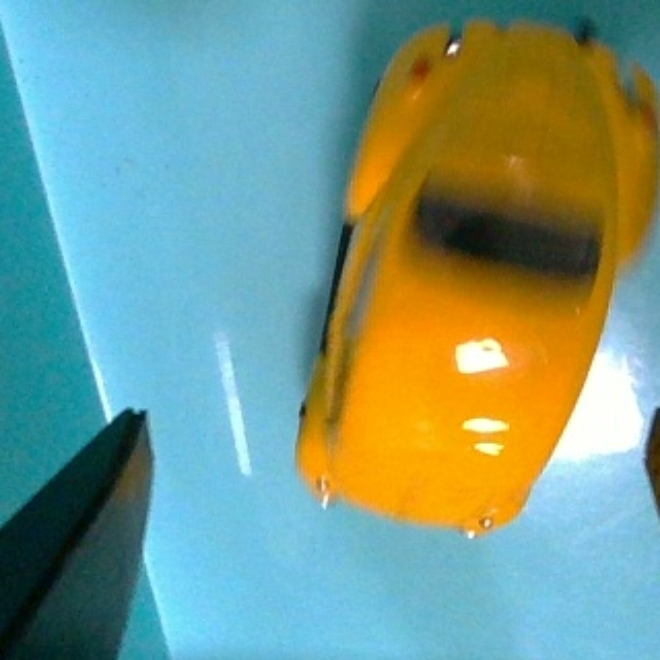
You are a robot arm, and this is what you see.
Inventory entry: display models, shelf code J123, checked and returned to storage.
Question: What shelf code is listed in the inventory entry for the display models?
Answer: J123

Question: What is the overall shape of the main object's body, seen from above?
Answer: It is elongated with rounded, curving sides.

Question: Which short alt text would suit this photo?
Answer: Yellow-orange toy car on a light blue surface

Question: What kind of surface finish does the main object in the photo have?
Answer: Smooth and glossy, with bright reflections

Question: To point the jaws dead-on at the yellow beetle toy at (481,277), how much should they move horizontally and vertically in the gripper's frame, in mm? Count right and down as positive.
Answer: [14, -10]

